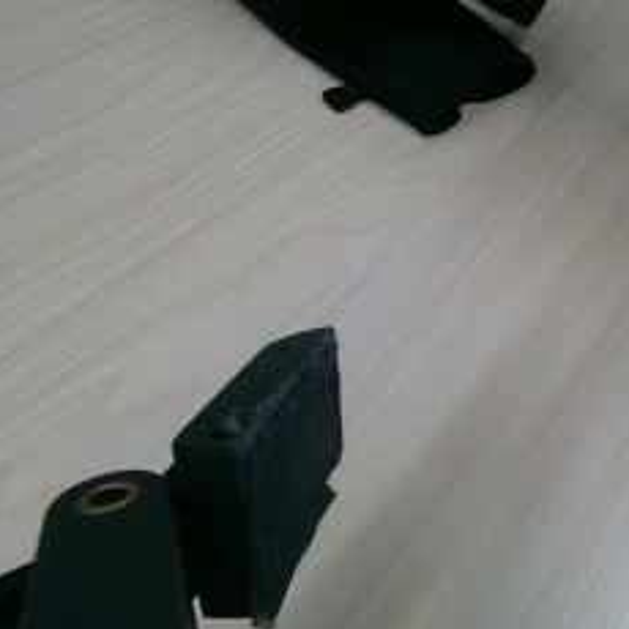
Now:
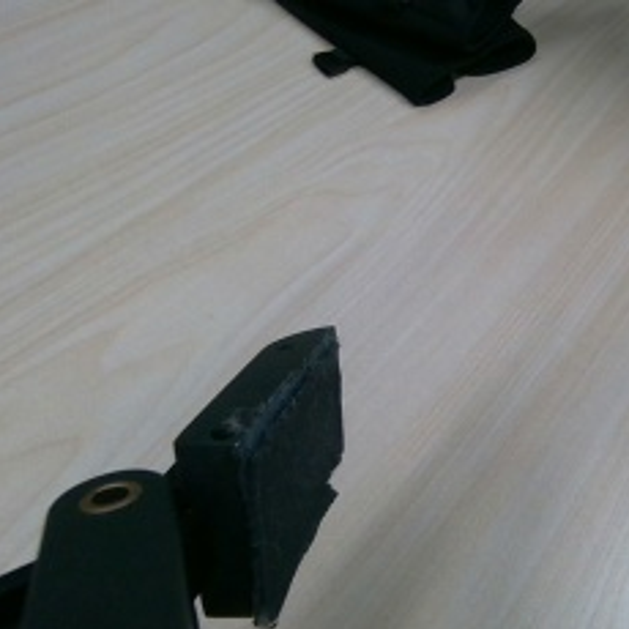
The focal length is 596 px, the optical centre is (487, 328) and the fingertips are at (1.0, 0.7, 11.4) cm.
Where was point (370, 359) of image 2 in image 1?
[370, 397]
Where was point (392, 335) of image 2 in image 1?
[391, 372]
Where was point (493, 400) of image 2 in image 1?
[491, 435]
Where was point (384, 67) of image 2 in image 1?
[391, 99]
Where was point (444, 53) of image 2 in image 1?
[446, 83]
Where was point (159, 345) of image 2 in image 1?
[164, 389]
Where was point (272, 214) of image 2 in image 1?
[273, 254]
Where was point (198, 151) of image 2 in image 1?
[201, 193]
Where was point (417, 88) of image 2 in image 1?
[428, 118]
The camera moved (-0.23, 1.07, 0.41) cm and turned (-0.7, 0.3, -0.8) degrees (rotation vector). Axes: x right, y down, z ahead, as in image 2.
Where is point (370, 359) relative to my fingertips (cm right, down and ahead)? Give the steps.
Match in image 1: (370, 397)
Lens distortion: small
Without the rotation = (370, 397) rotated by (0.7, -0.3, 0.8) degrees = (366, 388)
Disparity in y = 388 - 359 = 29 px
Pixels from centre = 388 - 328 = 60 px
Depth = (focal length * move down - pixels from centre * move ahead) / disparity = (596 * 1.07 - 60 * 0.41) / 29 = (637.72 - 24.6) / 29 = 613.12 / 29 = 21.1 cm
Right of the camera = (x - centre x) * depth / focal length = (370 - 487) * 21.1 / 596 = -4.1 cm
Down from the camera = (y - centre y) * depth / focal length = (359 - 328) * 21.1 / 596 = 1.1 cm
From the fingertips = (right, down, depth) - fingertips = (-4.1, 1.1, 21.1) - (1.0, 0.7, 11.4) = (-5.1, 0.4, 9.7) cm
Would the fingertips close on that exact spot? no
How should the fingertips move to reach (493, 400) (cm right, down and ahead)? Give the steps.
Match in image 1: (491, 435)
Lens distortion: small
Without the rotation = (491, 435) rotated by (0.7, -0.3, 0.8) degrees = (486, 428)
Disparity in y = 428 - 400 = 28 px
Pixels from centre = 428 - 328 = 100 px
Depth = (focal length * move down - pixels from centre * move ahead) / disparity = (596 * 1.07 - 100 * 0.41) / 28 = (637.72 - 41) / 28 = 596.72 / 28 = 21.3 cm
Right of the camera = (x - centre x) * depth / focal length = (493 - 487) * 21.3 / 596 = 0.2 cm
Down from the camera = (y - centre y) * depth / focal length = (400 - 328) * 21.3 / 596 = 2.6 cm
From the fingertips = (right, down, depth) - fingertips = (0.2, 2.6, 21.3) - (1.0, 0.7, 11.4) = (-0.8, 1.9, 9.9) cm
Would the fingertips close on that exact spot? no
